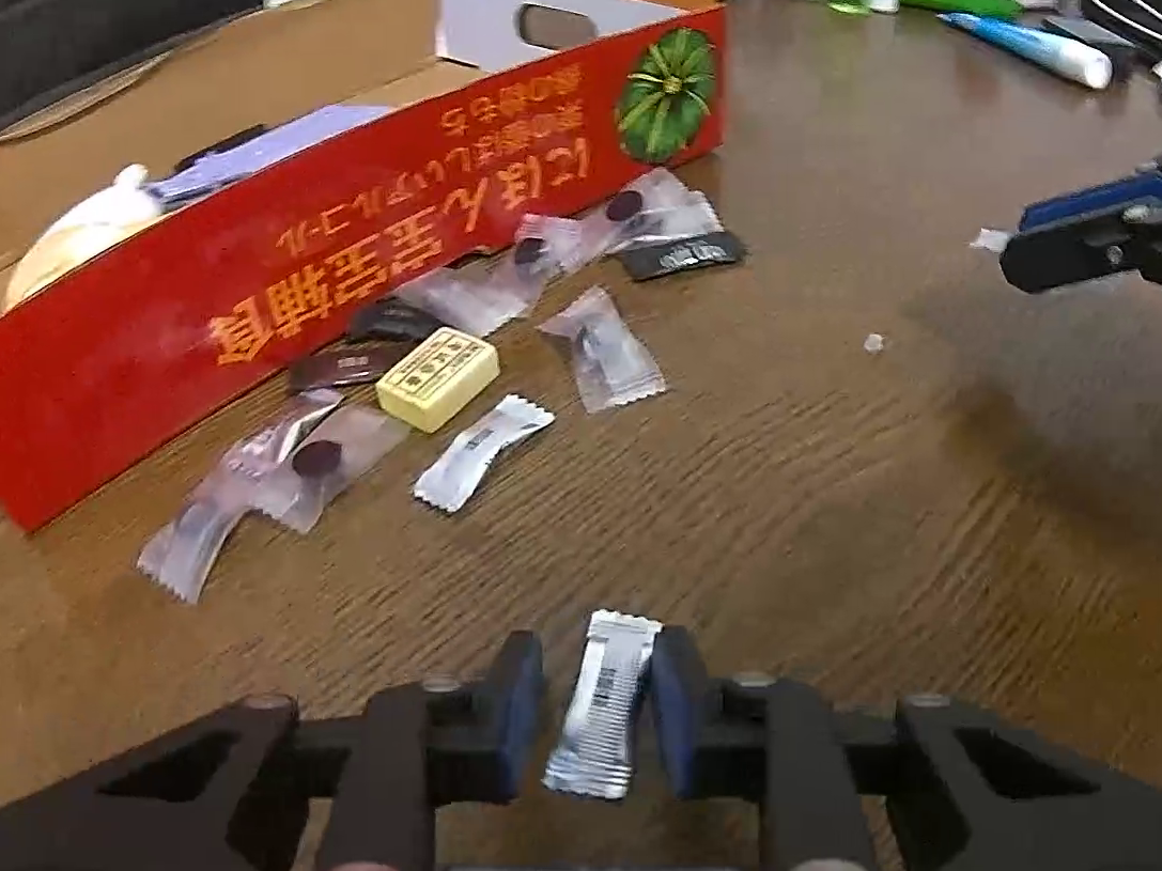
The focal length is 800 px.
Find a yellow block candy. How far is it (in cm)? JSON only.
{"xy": [435, 379], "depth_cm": 22.3}
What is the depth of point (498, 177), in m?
0.27
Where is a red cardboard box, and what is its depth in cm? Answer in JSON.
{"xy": [49, 394], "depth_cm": 18.7}
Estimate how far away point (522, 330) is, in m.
0.26
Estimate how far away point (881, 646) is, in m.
0.17
